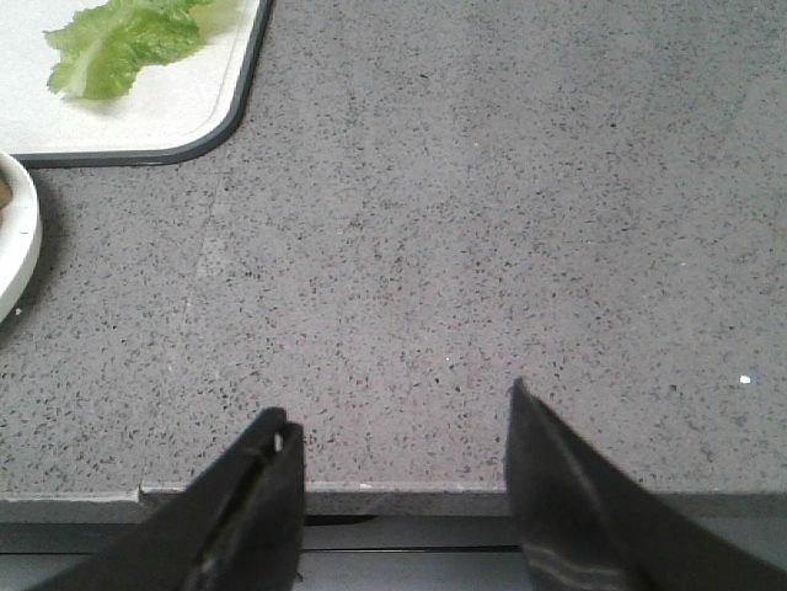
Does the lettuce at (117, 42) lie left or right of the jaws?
left
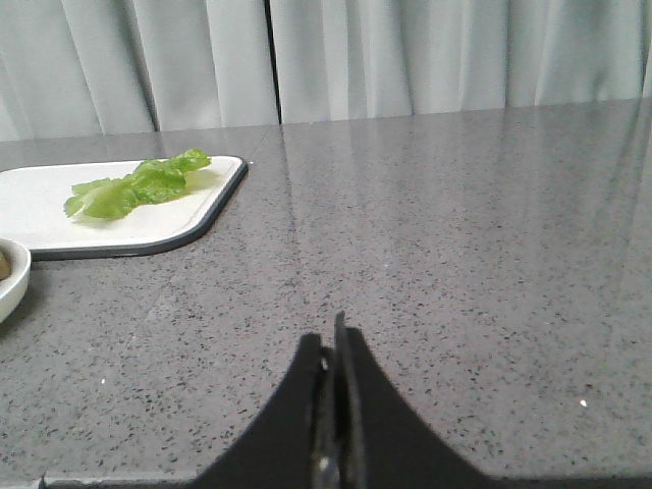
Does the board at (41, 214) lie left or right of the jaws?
left
